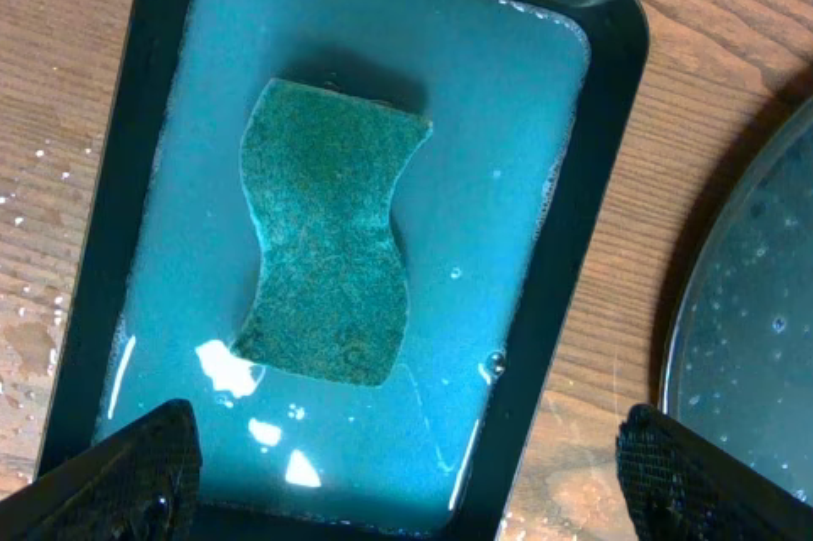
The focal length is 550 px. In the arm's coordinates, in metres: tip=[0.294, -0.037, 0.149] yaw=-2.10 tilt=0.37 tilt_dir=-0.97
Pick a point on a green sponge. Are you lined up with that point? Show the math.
Green sponge: at (330, 229)
Spot straight below the gripper: (353, 280)
Offset right in the picture ≈ -0.009 m
Offset up in the picture ≈ 0.021 m
Picture right, in the arm's axes = (cos(yaw), sin(yaw)) = (cos(-2.10), sin(-2.10)) = (-0.505, -0.863)
Picture up, in the arm's axes = (-sin(yaw), cos(yaw)) = (0.863, -0.505)
Move = offset right · picture right + offset up · picture up = -0.009 · (-0.505, -0.863) + 0.021 · (0.863, -0.505) = (0.023, -0.003) m
Goal = tip + move = (0.294, -0.037) + (0.023, -0.003) = (0.317, -0.040) m
Distance to move = √(0.023² + (-0.003)²) = 0.023 m
Lined up (within 0.02 m)? 0.023 ≥ 0.02, so no
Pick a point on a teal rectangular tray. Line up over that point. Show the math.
Teal rectangular tray: at (575, 134)
Spot straight below the gripper: (353, 280)
Offset right in the picture ≈ 0.101 m
Offset up in the picture ≈ 0.063 m
Picture right, in the arm's axes = (cos(yaw), sin(yaw)) = (cos(-2.10), sin(-2.10)) = (-0.505, -0.863)
Picture up, in the arm's axes = (-sin(yaw), cos(yaw)) = (0.863, -0.505)
Move = offset right · picture right + offset up · picture up = 0.101 · (-0.505, -0.863) + 0.063 · (0.863, -0.505) = (0.003, -0.119) m
Goal = tip + move = (0.294, -0.037) + (0.003, -0.119) = (0.297, -0.156) m
Distance to move = √(0.003² + (-0.119)²) = 0.119 m
Lined up to begin with (within 0.02 m)? 0.119 ≥ 0.02, so no
